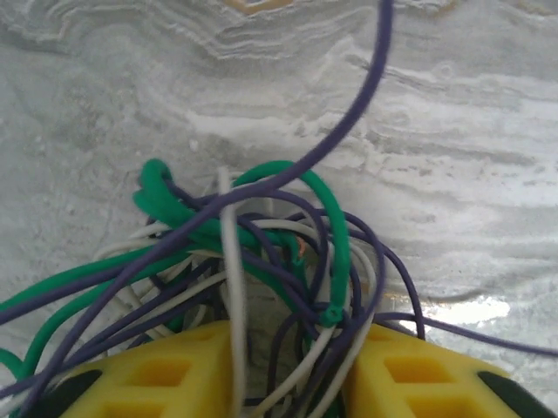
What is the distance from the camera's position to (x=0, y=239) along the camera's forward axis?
3.60 inches

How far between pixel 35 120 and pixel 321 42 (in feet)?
0.251

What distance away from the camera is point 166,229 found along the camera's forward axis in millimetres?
83

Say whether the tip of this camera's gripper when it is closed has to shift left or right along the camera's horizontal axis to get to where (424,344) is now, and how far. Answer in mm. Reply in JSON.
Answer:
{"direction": "right", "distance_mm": 30}

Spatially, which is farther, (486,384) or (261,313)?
(261,313)

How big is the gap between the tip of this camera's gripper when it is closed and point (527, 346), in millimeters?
66

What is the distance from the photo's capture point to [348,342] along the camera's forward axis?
0.245 ft

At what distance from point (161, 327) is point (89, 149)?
0.050m

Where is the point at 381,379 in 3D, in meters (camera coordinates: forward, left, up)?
(0.064, -0.018, -0.032)

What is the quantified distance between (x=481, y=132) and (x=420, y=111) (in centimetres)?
1.7

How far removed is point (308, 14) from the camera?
3.33 inches

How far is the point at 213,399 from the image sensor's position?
2.67 inches

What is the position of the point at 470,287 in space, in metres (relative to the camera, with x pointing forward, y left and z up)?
(0.092, -0.051, -0.021)

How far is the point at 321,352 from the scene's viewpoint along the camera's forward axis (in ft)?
0.250

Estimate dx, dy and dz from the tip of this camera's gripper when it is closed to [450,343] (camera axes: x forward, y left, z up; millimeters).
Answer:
(1, -45, -2)

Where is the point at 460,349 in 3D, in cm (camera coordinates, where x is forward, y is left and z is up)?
(9.4, -4.9, -3.9)

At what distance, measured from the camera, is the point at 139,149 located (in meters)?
0.089

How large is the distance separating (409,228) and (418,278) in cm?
1.4

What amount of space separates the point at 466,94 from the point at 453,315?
5.9cm

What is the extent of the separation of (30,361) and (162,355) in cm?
4.4

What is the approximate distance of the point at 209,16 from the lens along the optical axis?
85 mm

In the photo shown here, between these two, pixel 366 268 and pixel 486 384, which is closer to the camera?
pixel 486 384

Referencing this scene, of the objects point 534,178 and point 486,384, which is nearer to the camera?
point 486,384

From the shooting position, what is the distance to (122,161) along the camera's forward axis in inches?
3.50
